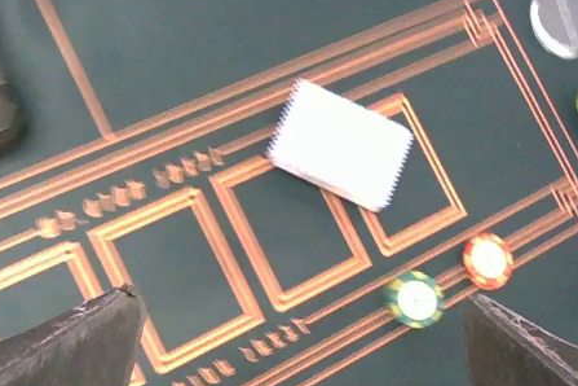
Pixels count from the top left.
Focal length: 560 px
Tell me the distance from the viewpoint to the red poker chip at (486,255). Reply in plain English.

The depth is 0.438 meters.

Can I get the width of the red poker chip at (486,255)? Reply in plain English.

Best guess: 0.038 meters.

